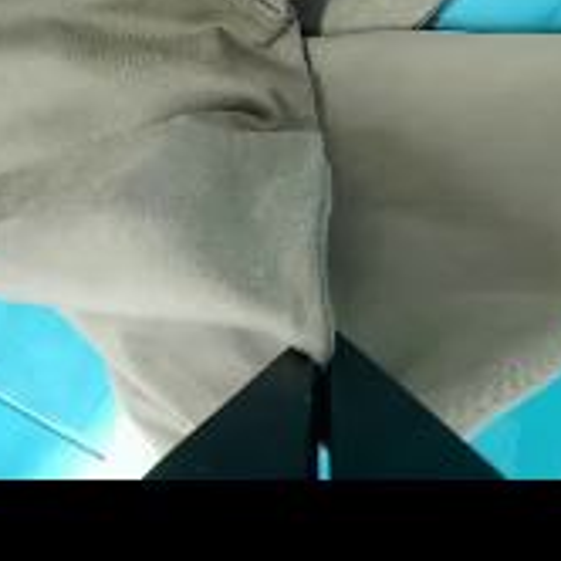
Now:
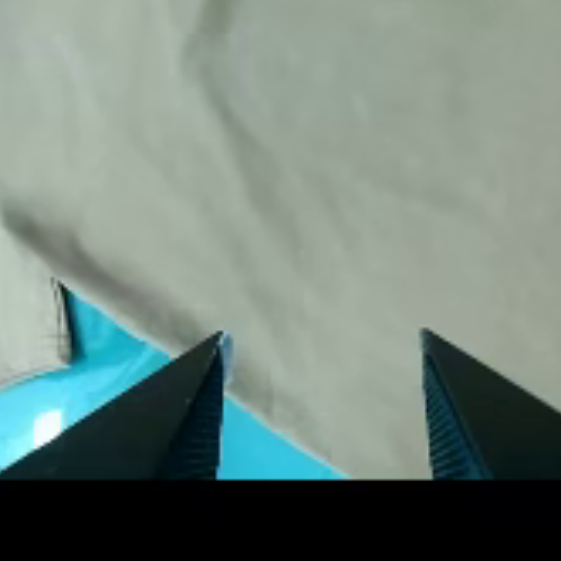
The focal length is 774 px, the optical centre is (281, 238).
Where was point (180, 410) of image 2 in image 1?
on the gripper
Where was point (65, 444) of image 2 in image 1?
on the gripper
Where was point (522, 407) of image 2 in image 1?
on the gripper
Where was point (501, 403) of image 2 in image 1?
on the gripper
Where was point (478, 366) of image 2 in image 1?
on the gripper
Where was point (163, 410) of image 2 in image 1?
on the gripper
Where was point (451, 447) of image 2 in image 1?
on the gripper
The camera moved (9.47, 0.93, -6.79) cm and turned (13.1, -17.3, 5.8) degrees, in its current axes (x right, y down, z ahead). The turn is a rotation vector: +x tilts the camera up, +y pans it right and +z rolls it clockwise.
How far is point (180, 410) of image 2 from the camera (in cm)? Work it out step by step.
Same point in image 1: it moves with the camera, so can't triangulate
Depth ≈ 13.1 cm
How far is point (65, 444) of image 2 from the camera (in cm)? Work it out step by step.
Same point in image 1: it moves with the camera, so can't triangulate
Depth ≈ 11.5 cm
